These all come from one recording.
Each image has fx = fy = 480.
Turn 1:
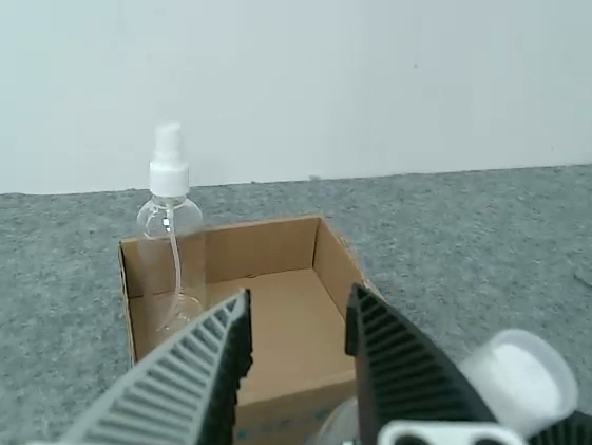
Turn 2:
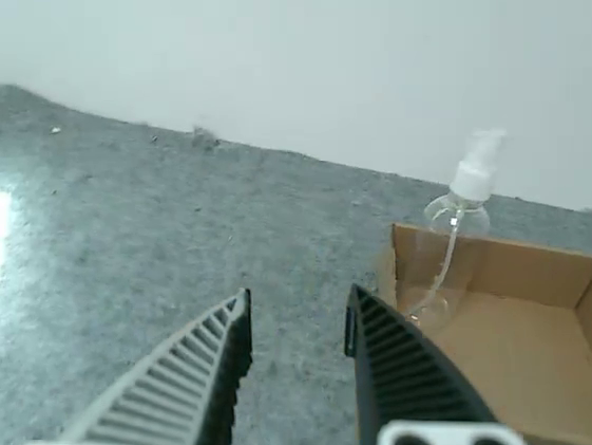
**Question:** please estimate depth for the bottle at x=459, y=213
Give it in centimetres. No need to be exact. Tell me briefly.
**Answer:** Estimated at 28cm.

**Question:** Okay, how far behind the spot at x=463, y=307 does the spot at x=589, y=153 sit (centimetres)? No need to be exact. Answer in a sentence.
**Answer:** Depth difference is 9cm.

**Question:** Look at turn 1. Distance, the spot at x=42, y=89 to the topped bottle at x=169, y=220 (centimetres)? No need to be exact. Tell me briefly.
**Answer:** approx 22cm

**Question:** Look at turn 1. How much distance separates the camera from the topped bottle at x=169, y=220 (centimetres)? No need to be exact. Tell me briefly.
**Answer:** Roughly 29cm.

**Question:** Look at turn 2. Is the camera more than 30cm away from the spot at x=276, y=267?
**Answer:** Yes.

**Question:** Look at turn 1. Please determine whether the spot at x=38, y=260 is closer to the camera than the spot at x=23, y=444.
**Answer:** No.

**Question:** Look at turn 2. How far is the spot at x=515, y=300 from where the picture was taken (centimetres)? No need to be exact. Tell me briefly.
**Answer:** Somewhere near 37cm.

